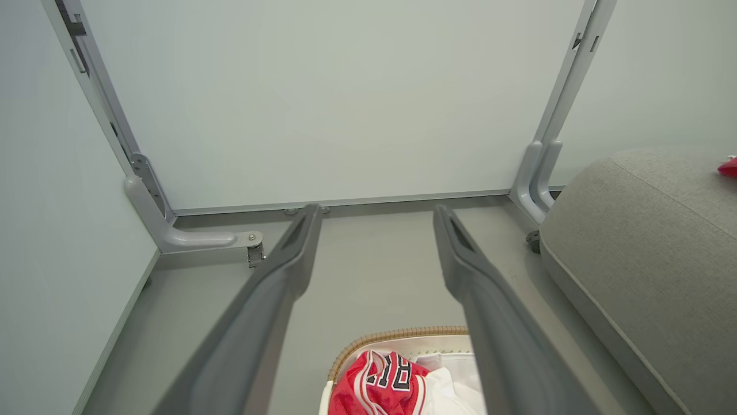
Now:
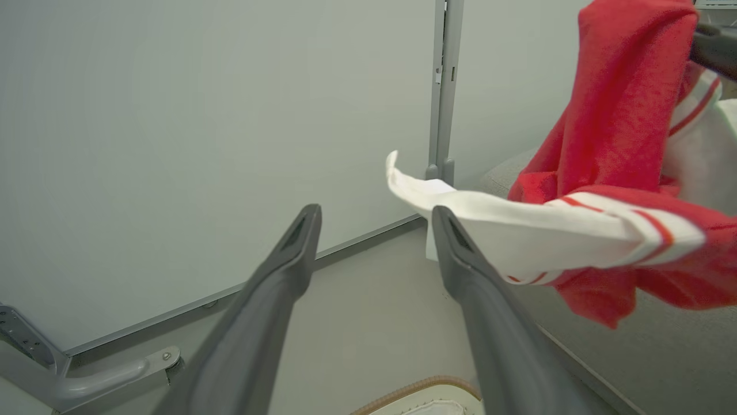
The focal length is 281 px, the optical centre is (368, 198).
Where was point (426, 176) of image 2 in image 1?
[526, 151]
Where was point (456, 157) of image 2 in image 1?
[565, 141]
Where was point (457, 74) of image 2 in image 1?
[599, 45]
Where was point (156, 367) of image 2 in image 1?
[242, 243]
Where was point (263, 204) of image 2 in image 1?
[364, 132]
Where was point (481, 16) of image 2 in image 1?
out of view
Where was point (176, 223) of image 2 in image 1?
[288, 126]
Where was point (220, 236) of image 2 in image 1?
[319, 150]
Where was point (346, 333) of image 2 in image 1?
[405, 273]
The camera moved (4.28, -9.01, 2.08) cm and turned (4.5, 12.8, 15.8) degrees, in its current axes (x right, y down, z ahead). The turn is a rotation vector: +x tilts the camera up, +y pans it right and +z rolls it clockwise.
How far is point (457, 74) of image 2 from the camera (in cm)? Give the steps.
Same point in image 1: (599, 45)
Lens distortion: too large to triangulate
Depth by eye ≈ 73.1 cm
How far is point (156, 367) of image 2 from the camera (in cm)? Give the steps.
Same point in image 1: (242, 243)
Lens distortion: too large to triangulate
Depth by eye ≈ 52.3 cm
